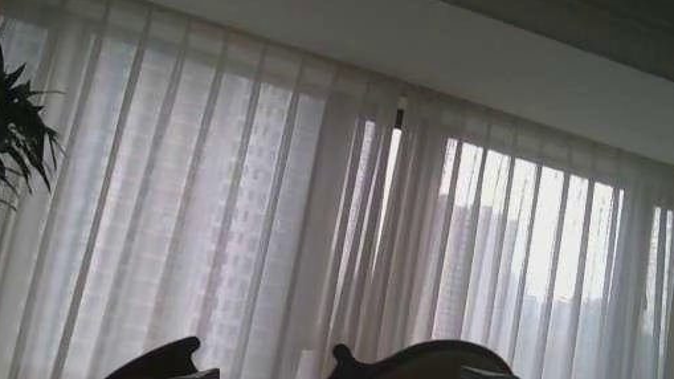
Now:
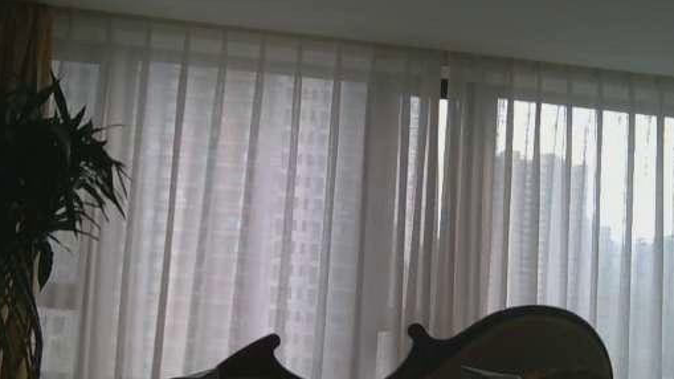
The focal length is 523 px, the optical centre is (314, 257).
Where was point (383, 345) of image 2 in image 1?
[305, 364]
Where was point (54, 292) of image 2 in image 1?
out of view
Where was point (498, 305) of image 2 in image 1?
[423, 338]
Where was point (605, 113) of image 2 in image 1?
[544, 169]
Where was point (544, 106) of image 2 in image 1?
[490, 153]
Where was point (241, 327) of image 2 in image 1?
[160, 332]
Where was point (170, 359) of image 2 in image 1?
[76, 355]
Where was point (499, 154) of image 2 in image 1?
[443, 191]
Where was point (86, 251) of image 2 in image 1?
[1, 222]
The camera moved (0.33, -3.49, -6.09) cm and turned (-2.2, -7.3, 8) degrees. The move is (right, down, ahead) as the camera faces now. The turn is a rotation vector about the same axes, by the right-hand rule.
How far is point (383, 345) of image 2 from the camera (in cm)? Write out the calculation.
Match in image 1: (305, 364)
Lens distortion: small
Corrected for the turn = (305, 364) rotated by (2.2, 7.3, -8) degrees = (385, 340)
Disparity in y = 340 − 345 = -5 px, too small to triangulate
Estimated depth ≈ 258.4 cm
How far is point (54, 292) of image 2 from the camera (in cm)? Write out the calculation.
Match in image 1: out of view, so can't triangulate
Estimated depth ≈ 250.0 cm
